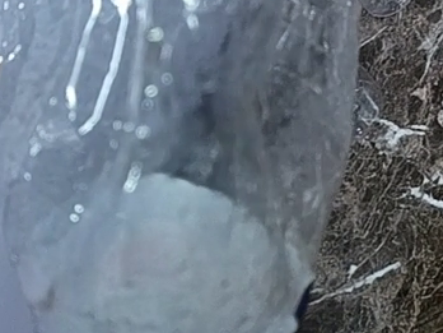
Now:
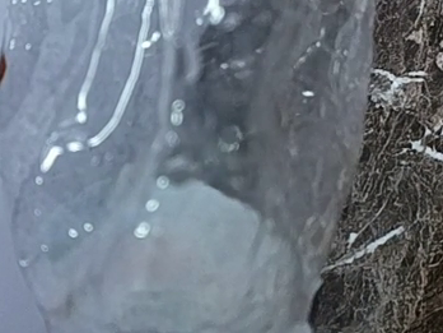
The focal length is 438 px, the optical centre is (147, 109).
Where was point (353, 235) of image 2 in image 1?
[353, 267]
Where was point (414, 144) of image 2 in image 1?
[413, 190]
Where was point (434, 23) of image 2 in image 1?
[438, 83]
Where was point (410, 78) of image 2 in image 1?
[412, 130]
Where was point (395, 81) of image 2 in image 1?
[398, 131]
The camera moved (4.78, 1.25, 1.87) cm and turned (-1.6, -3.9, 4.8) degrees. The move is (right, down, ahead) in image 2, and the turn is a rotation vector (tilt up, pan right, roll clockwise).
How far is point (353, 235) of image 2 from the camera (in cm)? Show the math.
In image 1: (353, 267)
Lens distortion: too large to triangulate
Depth by eye ~ 27.7 cm
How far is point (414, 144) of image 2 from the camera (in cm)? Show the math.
In image 1: (413, 190)
Lens distortion: too large to triangulate
Depth by eye ~ 26.2 cm
